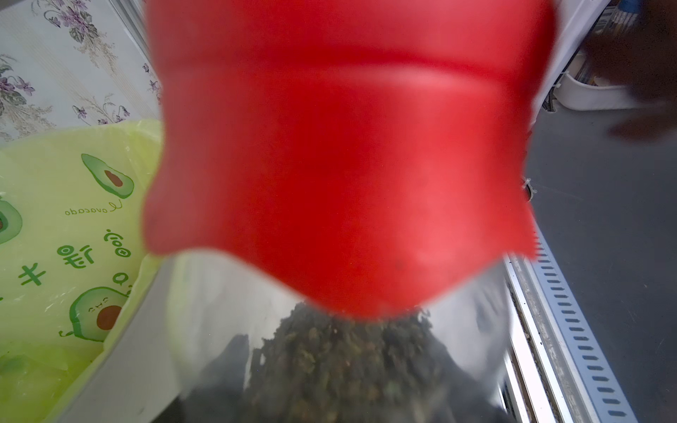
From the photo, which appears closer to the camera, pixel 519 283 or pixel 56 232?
pixel 56 232

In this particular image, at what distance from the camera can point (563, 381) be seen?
12.24 inches

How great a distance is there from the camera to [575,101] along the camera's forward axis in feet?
1.929

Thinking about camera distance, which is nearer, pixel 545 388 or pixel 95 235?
pixel 95 235

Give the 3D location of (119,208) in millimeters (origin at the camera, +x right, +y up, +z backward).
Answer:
(-229, 0, -253)

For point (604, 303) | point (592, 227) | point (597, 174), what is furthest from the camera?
point (597, 174)

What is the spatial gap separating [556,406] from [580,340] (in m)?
0.095

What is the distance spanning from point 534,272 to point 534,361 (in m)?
0.128

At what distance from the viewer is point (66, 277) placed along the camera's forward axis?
25.8cm

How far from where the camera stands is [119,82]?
56.4 cm

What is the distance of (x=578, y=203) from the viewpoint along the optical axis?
452mm

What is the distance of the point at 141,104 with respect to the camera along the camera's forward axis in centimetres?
61.8

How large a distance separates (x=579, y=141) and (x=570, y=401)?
0.515 metres

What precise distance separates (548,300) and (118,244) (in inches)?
23.44

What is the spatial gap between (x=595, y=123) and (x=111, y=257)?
96.5 centimetres

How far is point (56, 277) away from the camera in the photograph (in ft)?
0.825

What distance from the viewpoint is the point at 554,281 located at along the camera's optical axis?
38.2 cm

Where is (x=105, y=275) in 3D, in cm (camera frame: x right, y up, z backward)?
(-27.1, -7.4, -28.2)

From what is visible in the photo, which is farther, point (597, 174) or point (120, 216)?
point (597, 174)

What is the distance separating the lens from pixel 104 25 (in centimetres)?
52.9

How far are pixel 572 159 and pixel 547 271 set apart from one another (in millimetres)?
284

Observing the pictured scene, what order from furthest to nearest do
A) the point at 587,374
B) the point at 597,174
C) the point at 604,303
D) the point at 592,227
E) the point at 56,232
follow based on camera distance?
the point at 597,174
the point at 592,227
the point at 604,303
the point at 587,374
the point at 56,232

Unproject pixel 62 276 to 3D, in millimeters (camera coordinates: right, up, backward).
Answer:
(-293, -68, -256)
